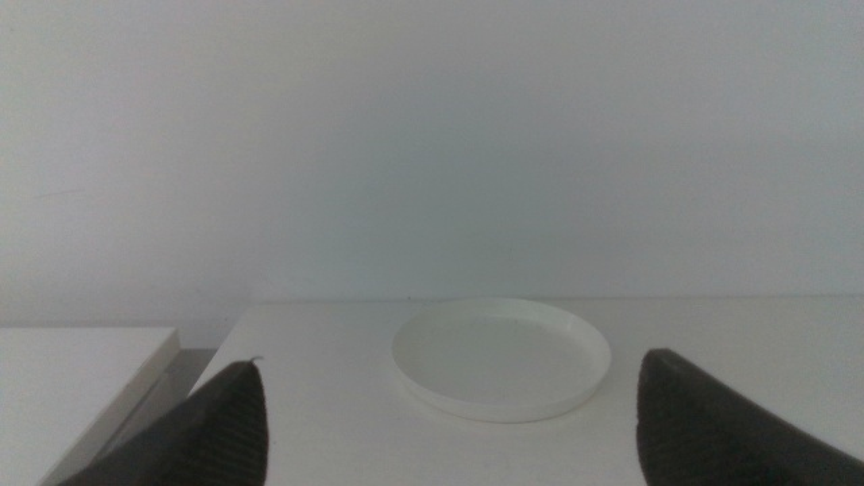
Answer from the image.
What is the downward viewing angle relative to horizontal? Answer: 20 deg
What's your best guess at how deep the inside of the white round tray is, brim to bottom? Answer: 0.6 in
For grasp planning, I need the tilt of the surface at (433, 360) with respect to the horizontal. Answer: 0 deg
